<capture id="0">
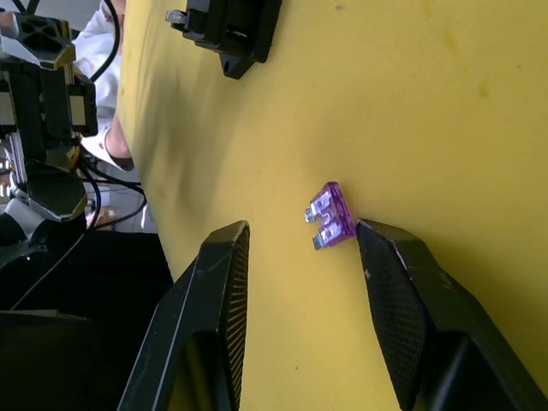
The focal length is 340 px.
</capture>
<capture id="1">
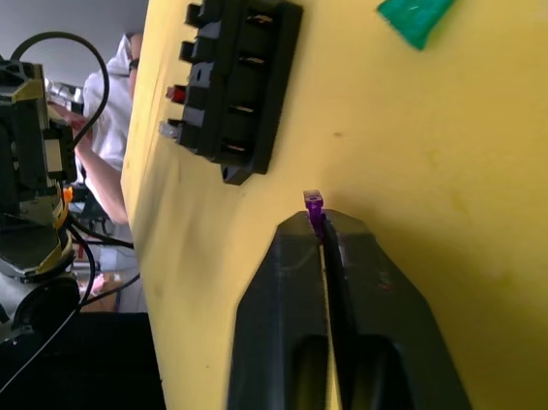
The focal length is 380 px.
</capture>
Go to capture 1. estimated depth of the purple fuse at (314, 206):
10.4cm.
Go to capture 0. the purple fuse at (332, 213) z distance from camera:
10.6cm.
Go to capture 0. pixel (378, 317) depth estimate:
8.2cm.
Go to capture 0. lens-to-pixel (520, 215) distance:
7.1cm.
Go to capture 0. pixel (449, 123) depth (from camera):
8.2cm.
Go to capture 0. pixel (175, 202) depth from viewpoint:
26.1cm.
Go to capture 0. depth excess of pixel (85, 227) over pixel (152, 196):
10.9cm.
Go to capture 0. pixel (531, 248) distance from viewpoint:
6.9cm.
